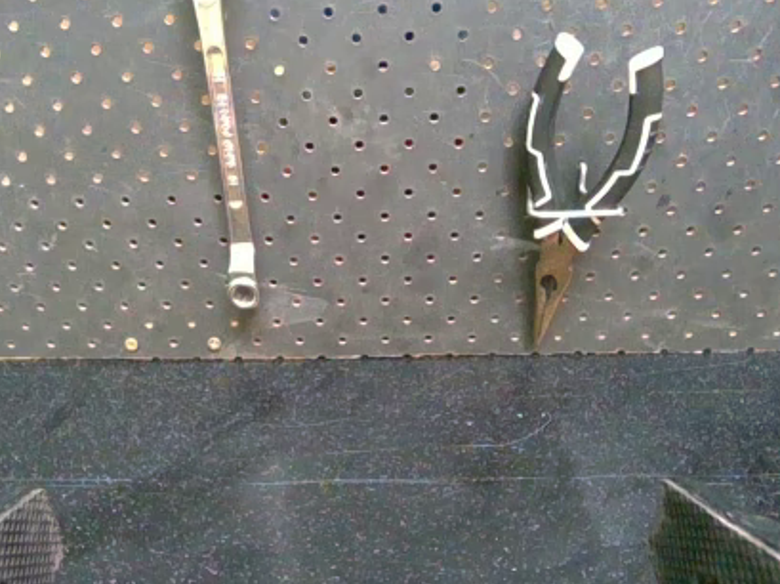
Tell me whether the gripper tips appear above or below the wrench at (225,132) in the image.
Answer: below
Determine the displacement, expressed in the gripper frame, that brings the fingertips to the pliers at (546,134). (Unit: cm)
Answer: 8.5 right, 1.1 up, 23.5 forward
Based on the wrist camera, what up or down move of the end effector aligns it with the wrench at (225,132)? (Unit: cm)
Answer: 0.9 up
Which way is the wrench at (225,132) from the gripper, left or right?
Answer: left
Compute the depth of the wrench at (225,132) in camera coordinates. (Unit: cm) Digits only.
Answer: 30.9
